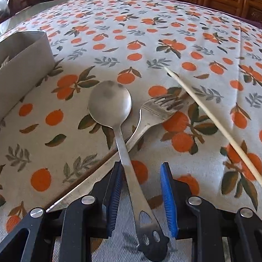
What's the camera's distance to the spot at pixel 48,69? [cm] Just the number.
21.2
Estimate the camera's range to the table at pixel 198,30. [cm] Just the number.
29.1
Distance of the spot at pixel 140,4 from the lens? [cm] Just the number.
41.8
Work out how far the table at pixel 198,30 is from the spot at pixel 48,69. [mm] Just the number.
295
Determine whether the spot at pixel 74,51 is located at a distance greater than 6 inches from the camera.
Yes.
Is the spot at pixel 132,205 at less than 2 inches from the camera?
No.
